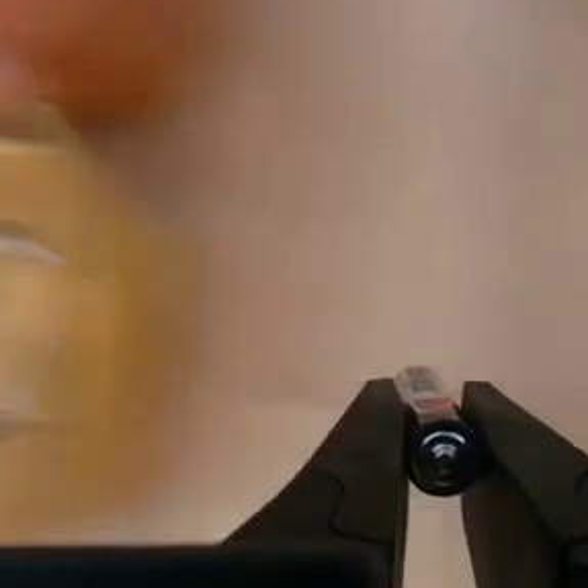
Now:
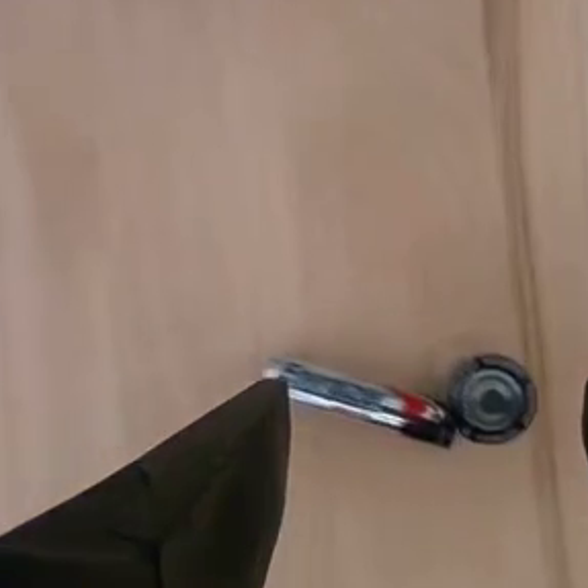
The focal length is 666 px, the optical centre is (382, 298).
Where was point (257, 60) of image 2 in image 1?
out of view
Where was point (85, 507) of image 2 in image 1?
on the gripper
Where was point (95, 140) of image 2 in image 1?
out of view
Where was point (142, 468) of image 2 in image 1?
on the gripper
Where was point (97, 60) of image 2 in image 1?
out of view
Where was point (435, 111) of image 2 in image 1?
out of view
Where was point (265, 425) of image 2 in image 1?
on the gripper
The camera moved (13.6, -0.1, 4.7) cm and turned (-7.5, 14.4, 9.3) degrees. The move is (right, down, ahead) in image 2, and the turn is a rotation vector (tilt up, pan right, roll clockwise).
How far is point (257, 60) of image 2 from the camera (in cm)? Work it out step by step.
Match in image 1: out of view, so can't triangulate
Depth ≈ 15.4 cm
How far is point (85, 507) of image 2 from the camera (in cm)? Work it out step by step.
Match in image 1: it moves with the camera, so can't triangulate
Depth ≈ 6.3 cm
